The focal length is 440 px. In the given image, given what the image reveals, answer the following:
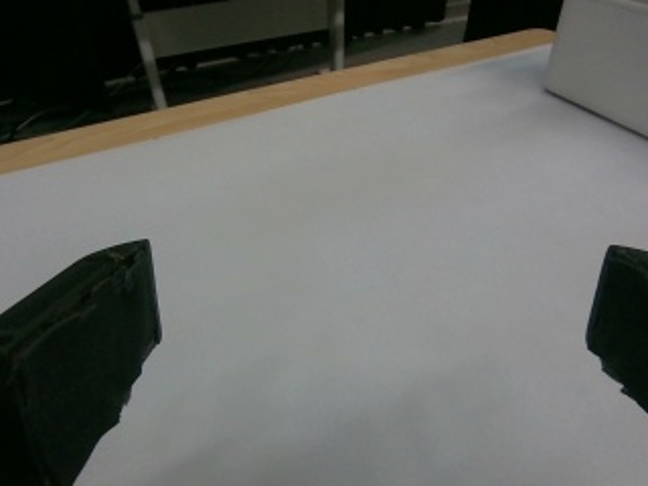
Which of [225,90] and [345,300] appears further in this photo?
[225,90]

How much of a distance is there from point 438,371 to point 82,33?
5.283 feet

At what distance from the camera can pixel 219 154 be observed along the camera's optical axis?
1.162ft

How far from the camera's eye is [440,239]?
27.9 cm

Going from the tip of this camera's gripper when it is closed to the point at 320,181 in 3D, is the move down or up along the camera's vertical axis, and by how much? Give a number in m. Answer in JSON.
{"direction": "up", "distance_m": 0.053}

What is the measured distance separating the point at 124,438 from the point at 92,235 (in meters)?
0.14

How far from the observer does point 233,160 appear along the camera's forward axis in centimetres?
34.7

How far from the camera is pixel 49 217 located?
0.976 feet

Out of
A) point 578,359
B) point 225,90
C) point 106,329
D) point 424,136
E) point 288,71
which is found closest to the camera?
point 106,329

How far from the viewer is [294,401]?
7.85 inches

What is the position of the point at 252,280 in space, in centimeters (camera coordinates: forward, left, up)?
(25.5, 4.1, -2.2)

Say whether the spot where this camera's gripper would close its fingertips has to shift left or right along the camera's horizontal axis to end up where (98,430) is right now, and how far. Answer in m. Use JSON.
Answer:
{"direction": "left", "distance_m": 0.048}

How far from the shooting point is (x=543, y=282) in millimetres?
251

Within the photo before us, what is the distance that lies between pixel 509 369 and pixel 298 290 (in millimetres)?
116

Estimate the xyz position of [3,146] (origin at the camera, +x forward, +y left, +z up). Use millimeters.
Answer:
(403, 292, 88)

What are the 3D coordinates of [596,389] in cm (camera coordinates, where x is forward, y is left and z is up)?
(20.1, -12.7, -6.9)

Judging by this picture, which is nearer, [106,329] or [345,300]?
[106,329]

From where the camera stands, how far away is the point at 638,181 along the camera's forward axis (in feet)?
1.06

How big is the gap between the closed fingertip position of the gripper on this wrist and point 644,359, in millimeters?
60

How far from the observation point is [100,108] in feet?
5.14

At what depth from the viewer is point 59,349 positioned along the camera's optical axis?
6.2cm

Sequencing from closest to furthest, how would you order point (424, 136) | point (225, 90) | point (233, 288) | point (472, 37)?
point (233, 288) → point (424, 136) → point (472, 37) → point (225, 90)

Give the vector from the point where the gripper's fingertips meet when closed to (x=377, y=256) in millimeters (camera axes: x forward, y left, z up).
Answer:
(155, -21, 0)

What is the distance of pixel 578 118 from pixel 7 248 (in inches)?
18.22

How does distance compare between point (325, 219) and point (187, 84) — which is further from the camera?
point (187, 84)

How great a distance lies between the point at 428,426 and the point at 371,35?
8.403ft

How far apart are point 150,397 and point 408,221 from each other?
0.18 metres
